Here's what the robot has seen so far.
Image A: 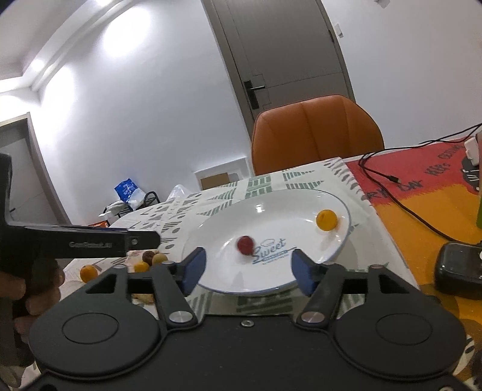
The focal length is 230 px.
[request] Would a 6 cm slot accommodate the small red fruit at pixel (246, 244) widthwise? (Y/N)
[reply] Y
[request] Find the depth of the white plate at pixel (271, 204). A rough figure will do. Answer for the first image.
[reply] 34 cm
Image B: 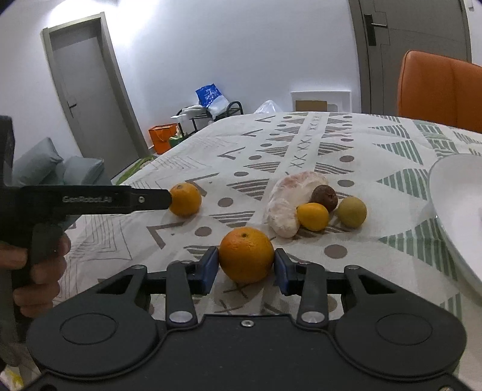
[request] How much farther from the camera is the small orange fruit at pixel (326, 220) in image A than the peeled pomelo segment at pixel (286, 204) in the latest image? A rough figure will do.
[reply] 4 cm
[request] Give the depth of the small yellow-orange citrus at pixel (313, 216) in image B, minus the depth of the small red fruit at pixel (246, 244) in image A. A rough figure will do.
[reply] -10 cm
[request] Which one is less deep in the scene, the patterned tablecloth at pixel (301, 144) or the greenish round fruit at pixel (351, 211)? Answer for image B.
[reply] the greenish round fruit
